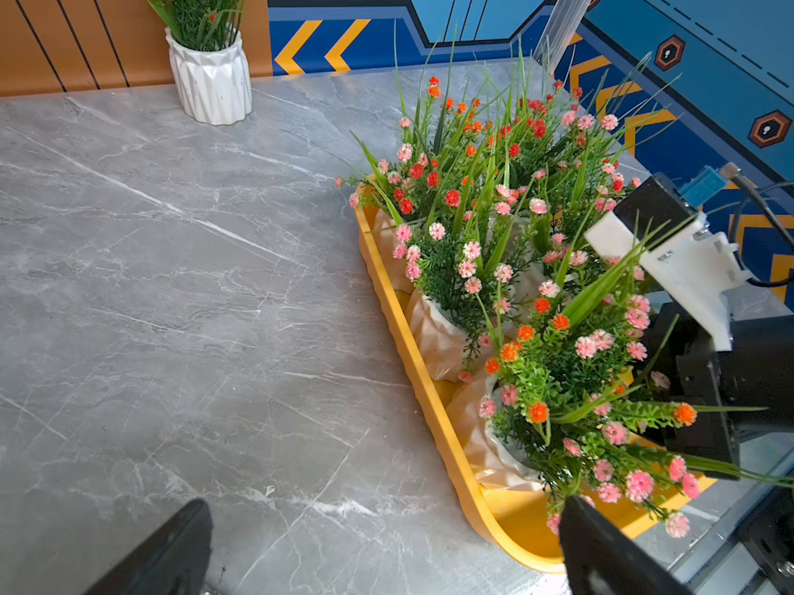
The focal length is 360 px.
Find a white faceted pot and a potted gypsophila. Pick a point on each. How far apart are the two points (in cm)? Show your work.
White faceted pot: at (212, 74), depth ≈ 41.8 cm
Potted gypsophila: at (201, 34), depth ≈ 39.1 cm
Difference in the image plane ≈ 2.4 cm
Depth difference = 41.8 − 39.1 = 2.7 cm
Straight-line distance = √(difference in the image plane² + depth difference²) = √(2.4² + 2.7²) = 3.6 cm
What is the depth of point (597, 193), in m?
0.285
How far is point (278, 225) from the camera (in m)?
0.408
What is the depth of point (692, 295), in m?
0.187
